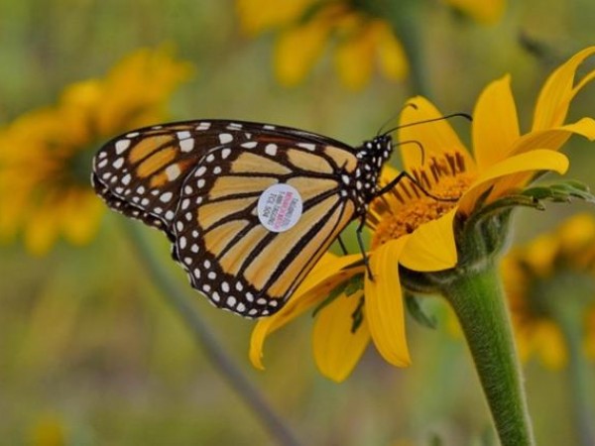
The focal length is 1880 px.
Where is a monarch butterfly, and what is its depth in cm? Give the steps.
Location: (243, 200)
Endpoints: (94, 185), (365, 212)
Size in the image = sqrt((365 - 94)^2 + (212 - 185)^2) = 272 px
True size: about 5.0 cm
Depth = focal length * true size / size in the image = 1880 * 5.0 / 272 = 34.6 cm
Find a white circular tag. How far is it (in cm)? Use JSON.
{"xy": [280, 207], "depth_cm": 34.2}
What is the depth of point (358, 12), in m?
0.452
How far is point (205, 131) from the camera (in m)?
0.342
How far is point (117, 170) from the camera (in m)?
0.350
